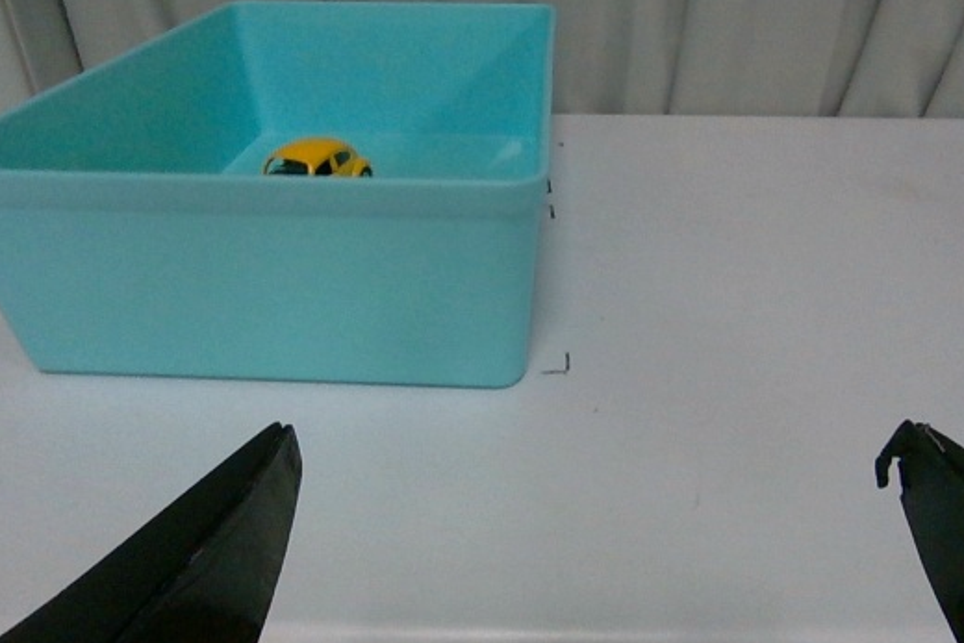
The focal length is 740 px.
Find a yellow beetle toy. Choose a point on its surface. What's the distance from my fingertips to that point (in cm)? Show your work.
Where the fingertips would meet: pixel (583, 429), depth ≈ 10.2 cm
Yellow beetle toy: pixel (317, 160), depth ≈ 48.7 cm
Ahead = object depth - fingertip depth = 48.7 - 10.2 = 38.5 cm
Right of the fingertips ≈ -14.1 cm
Down from the fingertips ≈ -9.6 cm
Distance = √(ahead² + right² + down²) = √(38.5² + (-14.1)² + (-9.6)²) = 42.1 cm
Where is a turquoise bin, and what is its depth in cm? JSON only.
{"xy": [280, 273], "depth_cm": 30.2}
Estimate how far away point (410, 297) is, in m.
0.307
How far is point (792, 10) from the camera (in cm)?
58.3
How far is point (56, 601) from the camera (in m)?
0.068
